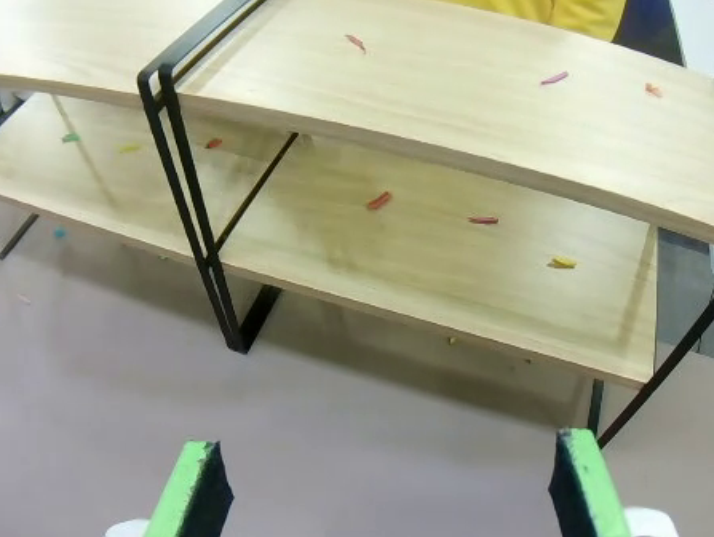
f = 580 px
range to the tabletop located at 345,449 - 22.4 in
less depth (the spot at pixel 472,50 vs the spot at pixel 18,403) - The spot at pixel 472,50
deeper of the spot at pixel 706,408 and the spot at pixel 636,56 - The spot at pixel 706,408
